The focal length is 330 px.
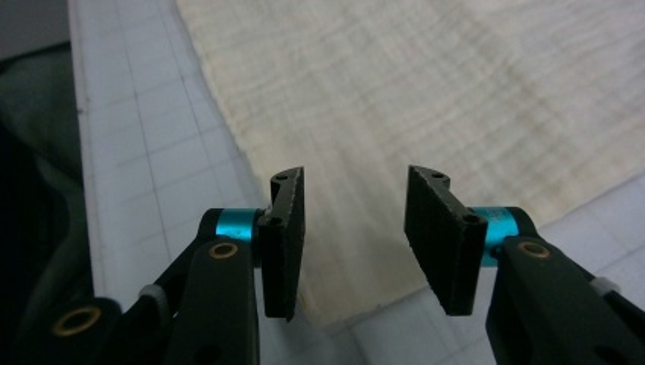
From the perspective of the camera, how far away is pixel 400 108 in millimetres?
139

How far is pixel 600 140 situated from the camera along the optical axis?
128mm

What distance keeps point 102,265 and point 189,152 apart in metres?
0.052

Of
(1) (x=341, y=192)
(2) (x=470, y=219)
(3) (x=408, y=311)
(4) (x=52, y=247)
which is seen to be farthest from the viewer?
(4) (x=52, y=247)

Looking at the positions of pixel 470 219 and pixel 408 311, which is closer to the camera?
pixel 470 219

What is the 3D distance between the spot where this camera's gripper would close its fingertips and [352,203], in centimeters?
0.6

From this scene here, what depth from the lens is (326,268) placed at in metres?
0.107

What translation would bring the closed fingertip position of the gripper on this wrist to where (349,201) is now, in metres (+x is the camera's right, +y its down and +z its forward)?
(0.001, -0.002, 0.006)

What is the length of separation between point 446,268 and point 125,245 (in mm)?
107

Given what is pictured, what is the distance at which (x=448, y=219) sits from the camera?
2.86 inches

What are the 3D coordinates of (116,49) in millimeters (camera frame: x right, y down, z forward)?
(-109, -71, 175)

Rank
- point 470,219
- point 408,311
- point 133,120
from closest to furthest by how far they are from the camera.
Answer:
point 470,219
point 408,311
point 133,120

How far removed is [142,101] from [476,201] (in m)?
0.151

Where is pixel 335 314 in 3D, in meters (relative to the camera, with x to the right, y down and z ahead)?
(0.004, 0.040, 0.100)

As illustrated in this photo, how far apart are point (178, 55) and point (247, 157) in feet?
0.259

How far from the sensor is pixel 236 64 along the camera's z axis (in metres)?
0.161

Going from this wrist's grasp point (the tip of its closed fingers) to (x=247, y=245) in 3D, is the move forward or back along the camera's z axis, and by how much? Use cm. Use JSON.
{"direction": "back", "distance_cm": 4.3}

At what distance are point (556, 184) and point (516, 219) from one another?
59mm

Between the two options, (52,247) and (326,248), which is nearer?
(326,248)

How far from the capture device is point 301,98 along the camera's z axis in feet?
0.480

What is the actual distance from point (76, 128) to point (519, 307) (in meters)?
0.306

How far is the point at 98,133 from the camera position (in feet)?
0.477

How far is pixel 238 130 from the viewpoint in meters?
0.140

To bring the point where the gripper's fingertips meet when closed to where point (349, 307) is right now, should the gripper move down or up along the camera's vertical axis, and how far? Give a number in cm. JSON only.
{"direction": "down", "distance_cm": 3.0}

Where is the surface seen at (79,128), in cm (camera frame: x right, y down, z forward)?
(-10.9, -2.5, 14.8)

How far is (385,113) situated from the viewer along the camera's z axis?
13.8 cm

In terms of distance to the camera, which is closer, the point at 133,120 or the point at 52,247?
the point at 133,120
